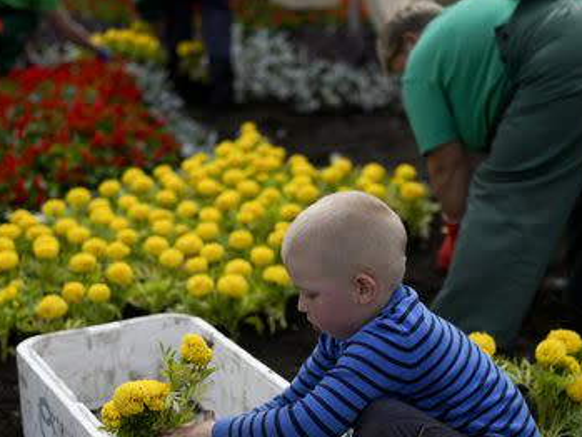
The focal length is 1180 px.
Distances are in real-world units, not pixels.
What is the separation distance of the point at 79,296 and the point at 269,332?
2.33 feet

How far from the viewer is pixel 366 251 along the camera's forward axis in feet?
7.87

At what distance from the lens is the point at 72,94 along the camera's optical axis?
6.70m

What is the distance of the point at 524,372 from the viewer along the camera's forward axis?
10.4 ft

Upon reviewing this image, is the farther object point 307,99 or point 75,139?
point 307,99

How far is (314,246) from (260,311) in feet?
6.17

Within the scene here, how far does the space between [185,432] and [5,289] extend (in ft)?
5.17

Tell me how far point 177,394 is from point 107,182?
2.43 metres

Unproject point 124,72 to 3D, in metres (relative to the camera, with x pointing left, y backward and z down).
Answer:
(1.06, -7.57, -0.92)

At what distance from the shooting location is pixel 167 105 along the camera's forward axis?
744cm

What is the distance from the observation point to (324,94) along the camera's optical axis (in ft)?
25.9

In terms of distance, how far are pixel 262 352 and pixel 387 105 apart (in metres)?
4.01

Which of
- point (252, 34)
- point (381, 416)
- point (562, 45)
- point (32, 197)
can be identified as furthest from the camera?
point (252, 34)

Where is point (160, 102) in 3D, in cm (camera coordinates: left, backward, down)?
(82, -750, -73)

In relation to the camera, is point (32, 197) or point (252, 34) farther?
point (252, 34)

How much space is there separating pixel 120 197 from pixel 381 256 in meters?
2.74

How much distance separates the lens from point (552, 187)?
373 centimetres

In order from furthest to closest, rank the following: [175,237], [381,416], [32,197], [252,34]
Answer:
[252,34], [32,197], [175,237], [381,416]

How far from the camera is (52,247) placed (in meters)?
4.15

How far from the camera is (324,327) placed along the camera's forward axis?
2501 mm

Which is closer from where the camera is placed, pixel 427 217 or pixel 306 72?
pixel 427 217

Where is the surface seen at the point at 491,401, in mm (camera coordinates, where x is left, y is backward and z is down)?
(-432, -2522, 394)

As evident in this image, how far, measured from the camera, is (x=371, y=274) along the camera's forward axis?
7.94 ft
